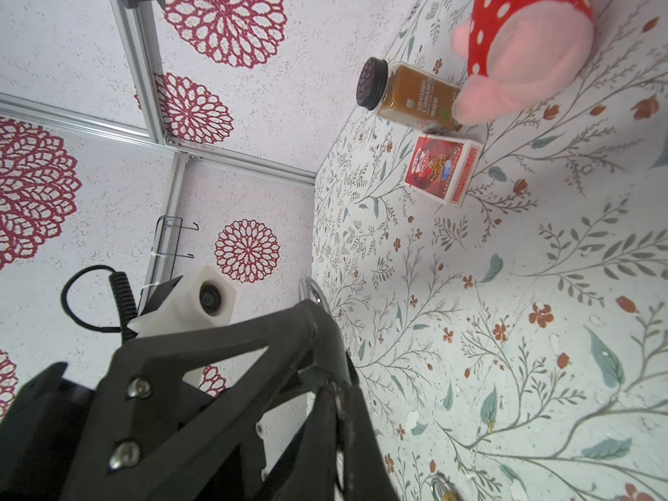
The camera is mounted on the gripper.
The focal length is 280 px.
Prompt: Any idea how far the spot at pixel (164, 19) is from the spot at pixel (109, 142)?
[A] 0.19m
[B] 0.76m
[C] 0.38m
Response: C

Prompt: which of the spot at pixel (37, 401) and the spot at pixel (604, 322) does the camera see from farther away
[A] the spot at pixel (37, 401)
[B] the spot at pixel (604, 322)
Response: B

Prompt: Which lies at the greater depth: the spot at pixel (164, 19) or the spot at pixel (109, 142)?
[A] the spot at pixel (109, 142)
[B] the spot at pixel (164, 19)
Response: A

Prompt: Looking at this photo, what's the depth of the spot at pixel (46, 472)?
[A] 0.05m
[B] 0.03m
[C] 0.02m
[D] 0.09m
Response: D

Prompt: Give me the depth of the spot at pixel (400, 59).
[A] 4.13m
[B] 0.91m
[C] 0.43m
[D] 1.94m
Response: C

